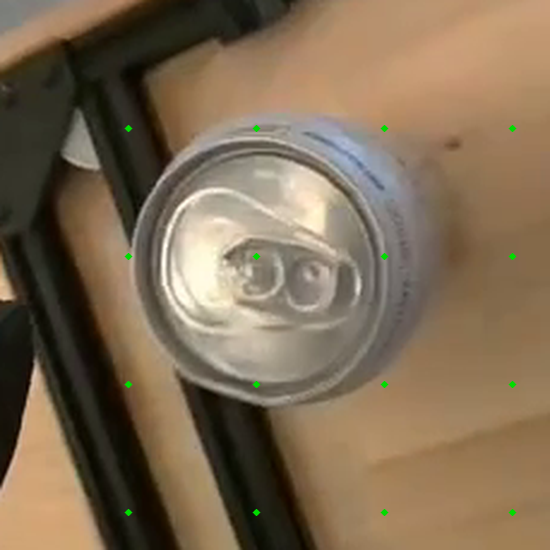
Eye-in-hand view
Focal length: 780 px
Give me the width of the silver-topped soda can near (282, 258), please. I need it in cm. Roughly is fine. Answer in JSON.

{"value_cm": 5}

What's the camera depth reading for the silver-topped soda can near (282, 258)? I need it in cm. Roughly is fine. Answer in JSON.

{"value_cm": 14}

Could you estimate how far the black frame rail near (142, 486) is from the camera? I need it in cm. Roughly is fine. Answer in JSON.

{"value_cm": 30}

